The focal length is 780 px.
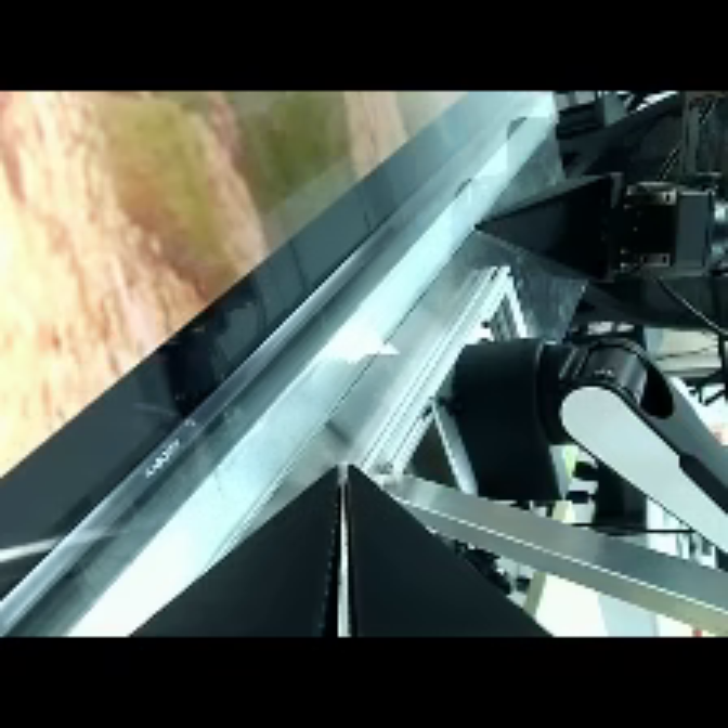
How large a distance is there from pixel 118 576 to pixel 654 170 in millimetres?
1446

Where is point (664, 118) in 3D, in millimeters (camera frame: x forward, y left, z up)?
(1519, -633, 503)

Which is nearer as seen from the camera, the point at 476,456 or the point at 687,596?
the point at 687,596

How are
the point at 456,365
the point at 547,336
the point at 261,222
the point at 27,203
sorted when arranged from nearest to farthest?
1. the point at 27,203
2. the point at 261,222
3. the point at 456,365
4. the point at 547,336

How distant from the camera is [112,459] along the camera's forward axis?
37.6cm

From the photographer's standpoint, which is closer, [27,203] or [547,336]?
[27,203]

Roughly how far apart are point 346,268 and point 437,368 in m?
0.13

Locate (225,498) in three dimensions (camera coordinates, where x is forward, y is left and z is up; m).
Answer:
(0.427, 0.062, -0.067)

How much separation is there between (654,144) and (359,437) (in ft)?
4.09

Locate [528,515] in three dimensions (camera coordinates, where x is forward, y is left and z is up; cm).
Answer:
(45.7, -11.0, -8.1)

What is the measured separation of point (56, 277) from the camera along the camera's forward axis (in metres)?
0.35

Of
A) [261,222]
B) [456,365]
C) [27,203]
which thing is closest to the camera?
[27,203]

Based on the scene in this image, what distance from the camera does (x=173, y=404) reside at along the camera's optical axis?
41.3 centimetres

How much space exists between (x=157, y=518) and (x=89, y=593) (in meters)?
0.05

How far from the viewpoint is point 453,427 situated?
648 millimetres

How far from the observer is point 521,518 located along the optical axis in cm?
45.5

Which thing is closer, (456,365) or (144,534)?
(144,534)

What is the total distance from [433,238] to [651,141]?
1054mm

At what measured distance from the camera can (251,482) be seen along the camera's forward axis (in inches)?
17.59

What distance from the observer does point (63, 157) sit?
1.172ft

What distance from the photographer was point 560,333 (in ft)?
3.30

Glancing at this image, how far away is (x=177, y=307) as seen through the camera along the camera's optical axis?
0.42 m

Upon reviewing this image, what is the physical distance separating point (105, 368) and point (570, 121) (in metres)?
1.60
